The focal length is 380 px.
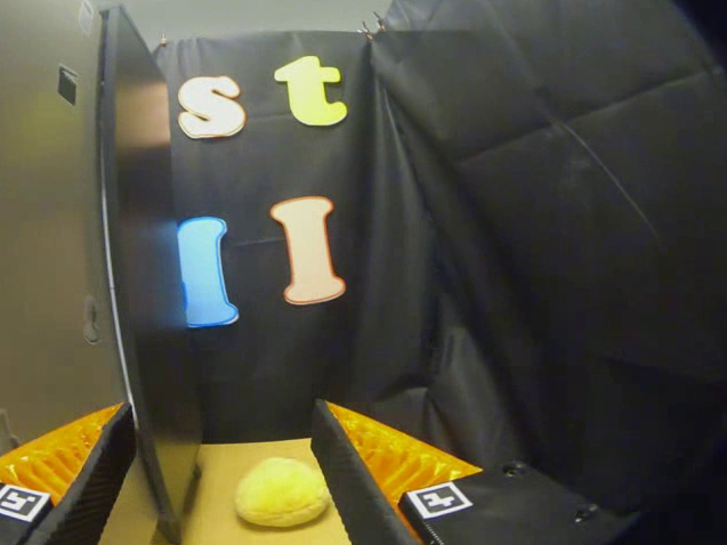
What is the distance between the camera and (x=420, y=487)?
9.0 centimetres

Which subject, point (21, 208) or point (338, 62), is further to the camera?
point (338, 62)

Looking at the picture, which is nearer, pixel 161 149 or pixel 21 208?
pixel 21 208

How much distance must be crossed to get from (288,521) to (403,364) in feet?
2.164

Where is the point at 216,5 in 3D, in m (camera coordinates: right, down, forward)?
(-0.395, -1.076, 0.883)

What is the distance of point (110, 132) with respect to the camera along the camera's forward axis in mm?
297

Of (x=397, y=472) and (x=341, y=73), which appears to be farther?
(x=341, y=73)

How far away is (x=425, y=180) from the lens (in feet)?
3.272

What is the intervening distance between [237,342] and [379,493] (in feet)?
3.028

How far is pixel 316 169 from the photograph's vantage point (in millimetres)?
1006

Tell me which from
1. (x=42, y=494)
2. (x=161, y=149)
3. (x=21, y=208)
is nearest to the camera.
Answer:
(x=42, y=494)

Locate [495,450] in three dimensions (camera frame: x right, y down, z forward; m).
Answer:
(0.390, 0.497, 0.799)

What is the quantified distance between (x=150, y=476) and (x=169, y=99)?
1.039 metres

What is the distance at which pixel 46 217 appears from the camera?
7.54 inches

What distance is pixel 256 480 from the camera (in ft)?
1.734

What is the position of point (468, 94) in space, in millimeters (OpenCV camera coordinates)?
(260, -404, 674)

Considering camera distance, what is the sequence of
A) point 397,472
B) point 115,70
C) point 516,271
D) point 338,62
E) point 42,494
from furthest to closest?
point 338,62 → point 516,271 → point 115,70 → point 397,472 → point 42,494

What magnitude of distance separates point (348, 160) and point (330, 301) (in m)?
0.472

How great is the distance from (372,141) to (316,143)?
0.602ft

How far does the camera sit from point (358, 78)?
106.4 centimetres

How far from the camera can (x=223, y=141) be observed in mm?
892

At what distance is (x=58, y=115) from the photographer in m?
0.203

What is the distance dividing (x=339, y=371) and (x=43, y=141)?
3.303 ft
